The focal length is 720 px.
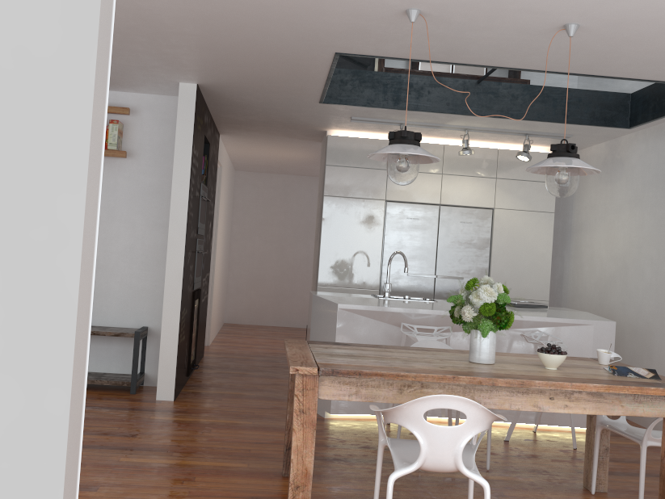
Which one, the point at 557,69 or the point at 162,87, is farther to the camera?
the point at 162,87

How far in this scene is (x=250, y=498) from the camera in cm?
354

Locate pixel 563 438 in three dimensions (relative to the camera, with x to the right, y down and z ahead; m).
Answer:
(1.69, 1.39, 5.31)

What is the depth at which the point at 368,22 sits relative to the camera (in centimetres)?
389

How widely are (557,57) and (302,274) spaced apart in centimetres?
788

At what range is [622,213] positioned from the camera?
6.53m

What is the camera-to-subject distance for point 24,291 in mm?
1220

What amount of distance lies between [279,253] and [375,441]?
23.5ft

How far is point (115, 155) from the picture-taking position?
5957 mm

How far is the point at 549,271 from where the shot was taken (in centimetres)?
743

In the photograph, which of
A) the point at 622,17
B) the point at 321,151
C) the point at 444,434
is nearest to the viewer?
the point at 444,434

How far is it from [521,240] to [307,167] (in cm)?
413

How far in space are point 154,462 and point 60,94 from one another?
3193 millimetres

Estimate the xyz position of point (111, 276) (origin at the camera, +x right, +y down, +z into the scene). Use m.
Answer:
(-1.90, 0.23, 6.10)

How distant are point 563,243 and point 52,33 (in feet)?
23.7

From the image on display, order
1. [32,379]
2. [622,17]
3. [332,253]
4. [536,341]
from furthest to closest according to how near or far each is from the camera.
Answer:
[332,253]
[536,341]
[622,17]
[32,379]

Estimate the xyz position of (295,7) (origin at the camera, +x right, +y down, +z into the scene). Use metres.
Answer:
(-0.19, -1.27, 3.73)

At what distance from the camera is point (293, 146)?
8.63 metres

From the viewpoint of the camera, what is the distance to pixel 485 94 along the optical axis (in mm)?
6130

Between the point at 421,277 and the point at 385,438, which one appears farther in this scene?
the point at 421,277

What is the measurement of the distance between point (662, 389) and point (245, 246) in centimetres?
900

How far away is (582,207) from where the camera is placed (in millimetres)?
7390

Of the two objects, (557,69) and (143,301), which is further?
(143,301)
